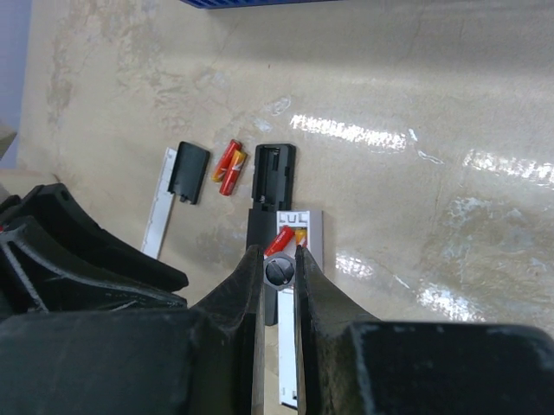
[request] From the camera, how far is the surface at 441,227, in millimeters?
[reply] 216 millimetres.
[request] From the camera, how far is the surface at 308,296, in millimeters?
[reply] 90 millimetres.
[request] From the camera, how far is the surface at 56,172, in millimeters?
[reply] 521 millimetres.
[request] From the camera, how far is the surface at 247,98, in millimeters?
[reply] 305 millimetres.
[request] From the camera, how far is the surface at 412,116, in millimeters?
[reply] 225 millimetres.
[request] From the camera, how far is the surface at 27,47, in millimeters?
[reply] 582 millimetres.
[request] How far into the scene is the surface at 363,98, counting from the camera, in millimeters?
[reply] 244 millimetres.
